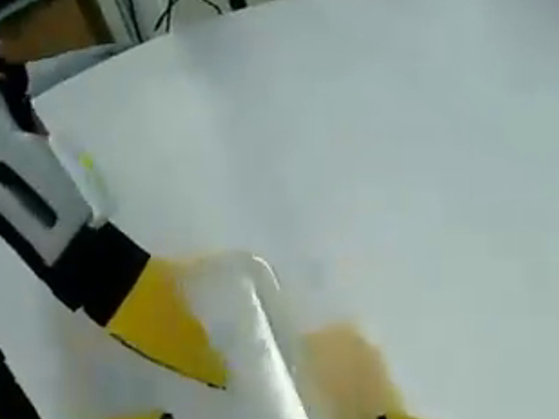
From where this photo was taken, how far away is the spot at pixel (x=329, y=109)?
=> Looks like 13.5 inches.
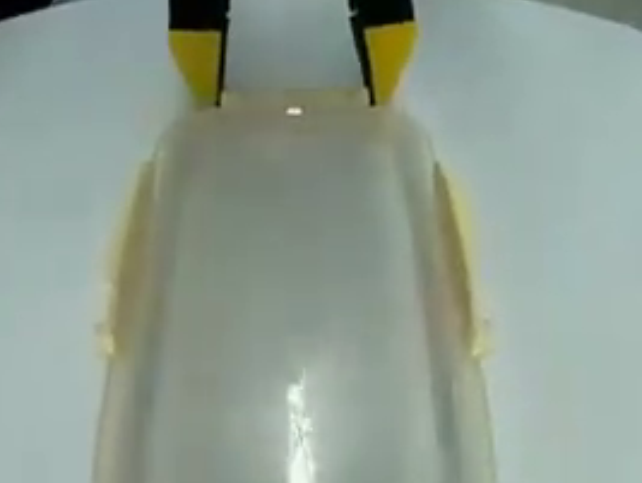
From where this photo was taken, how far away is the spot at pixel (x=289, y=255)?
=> Looks like 6.3 inches.
